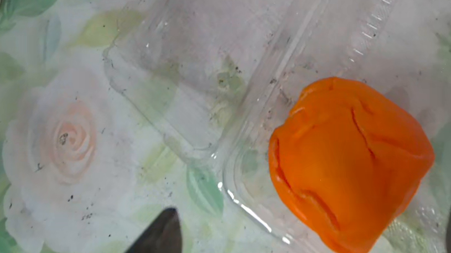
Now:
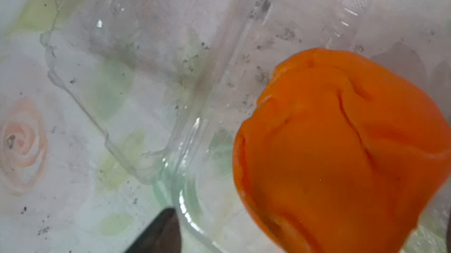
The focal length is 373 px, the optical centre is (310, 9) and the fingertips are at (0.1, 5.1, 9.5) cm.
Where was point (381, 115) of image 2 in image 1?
[381, 126]
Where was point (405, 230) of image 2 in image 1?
[394, 205]
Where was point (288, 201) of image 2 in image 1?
[312, 183]
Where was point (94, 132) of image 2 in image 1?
[144, 132]
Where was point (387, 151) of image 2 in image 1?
[384, 151]
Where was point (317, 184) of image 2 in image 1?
[334, 172]
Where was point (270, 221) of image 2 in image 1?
[299, 197]
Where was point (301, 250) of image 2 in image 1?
[320, 218]
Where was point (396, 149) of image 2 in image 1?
[390, 150]
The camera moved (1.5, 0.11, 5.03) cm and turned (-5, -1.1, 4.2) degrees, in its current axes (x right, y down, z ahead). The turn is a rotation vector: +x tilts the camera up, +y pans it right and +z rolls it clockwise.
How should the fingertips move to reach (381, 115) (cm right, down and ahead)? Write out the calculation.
Match in image 1: (381, 126)
Lens distortion: small, but non-square pixels can throw off triangulation
Estimated depth ≈ 11.6 cm
Right of the camera ≈ 2.2 cm
Down from the camera ≈ 3.1 cm
From the fingertips = (right, down, depth) − fingertips = (2.2, 3.1, 11.6) − (0.1, 5.1, 9.5) = (2.1, -2.0, 2.1) cm
Between the fingers? no
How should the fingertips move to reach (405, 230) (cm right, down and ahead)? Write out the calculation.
Match in image 1: (394, 205)
Lens distortion: small
Corrected for the turn = (394, 205) rotated by (5, 1.1, -4.2) degrees = (411, 159)
Shift in y = 159 − 230 = -71 px
Pixels from centre = 159 − 9 = 150 px
Depth = (focal length × move down − pixels from centre × move ahead) ÷ shift = (373 × 0.11 − 150 × 5.03) ÷ (-71) = (41.03 − 754.5) ÷ (-71) = -713.47 ÷ (-71) = 10.0 cm
Right of the camera ≈ 2.6 cm
Down from the camera ≈ 5.5 cm
From the fingertips = (right, down, depth) − fingertips = (2.6, 5.5, 10.0) − (0.1, 5.1, 9.5) = (2.5, 0.4, 0.5) cm
Between the fingers? maybe
